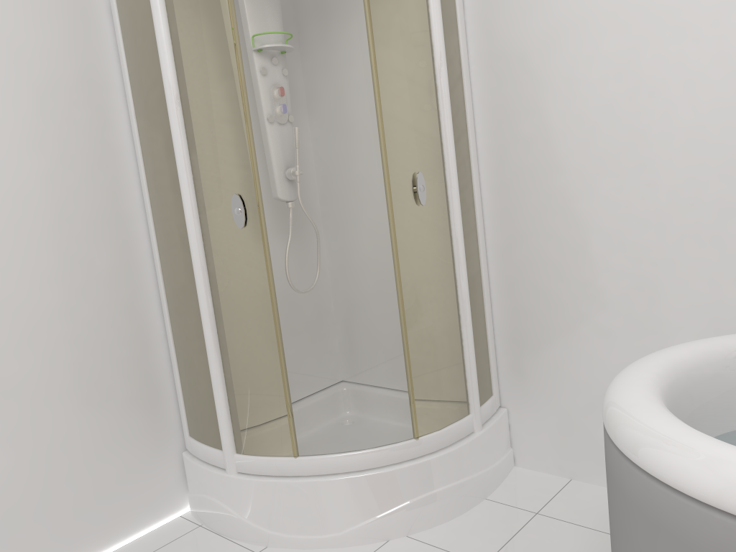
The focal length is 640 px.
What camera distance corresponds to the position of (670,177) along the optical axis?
6.30 feet

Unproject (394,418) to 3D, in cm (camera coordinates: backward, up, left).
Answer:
(-280, -63, -12)

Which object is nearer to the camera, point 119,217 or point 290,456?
point 290,456

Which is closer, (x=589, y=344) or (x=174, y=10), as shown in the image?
(x=174, y=10)

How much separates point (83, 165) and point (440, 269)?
125 centimetres

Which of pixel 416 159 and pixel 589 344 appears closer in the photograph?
pixel 416 159

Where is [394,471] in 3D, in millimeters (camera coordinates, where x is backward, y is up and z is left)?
(-2071, -634, -88)

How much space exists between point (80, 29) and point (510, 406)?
2039mm

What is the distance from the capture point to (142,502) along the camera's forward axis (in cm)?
232

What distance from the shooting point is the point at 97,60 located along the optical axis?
7.15 feet

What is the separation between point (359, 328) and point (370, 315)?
0.34 ft

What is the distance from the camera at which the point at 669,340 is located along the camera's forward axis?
201 cm

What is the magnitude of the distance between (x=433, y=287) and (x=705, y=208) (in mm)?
846

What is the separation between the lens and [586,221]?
83.4 inches

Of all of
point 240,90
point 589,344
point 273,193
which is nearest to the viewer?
point 240,90

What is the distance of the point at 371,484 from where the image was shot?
2.06 m

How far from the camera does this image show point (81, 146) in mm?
2142

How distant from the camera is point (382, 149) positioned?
77.7 inches

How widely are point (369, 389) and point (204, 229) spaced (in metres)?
1.20

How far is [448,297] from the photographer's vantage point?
2.17 meters

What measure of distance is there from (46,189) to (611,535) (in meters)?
1.91

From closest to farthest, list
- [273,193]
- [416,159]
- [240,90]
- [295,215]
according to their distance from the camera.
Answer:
[240,90] → [416,159] → [273,193] → [295,215]

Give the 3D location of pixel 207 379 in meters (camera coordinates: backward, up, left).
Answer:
(-2.19, -0.36, 0.55)
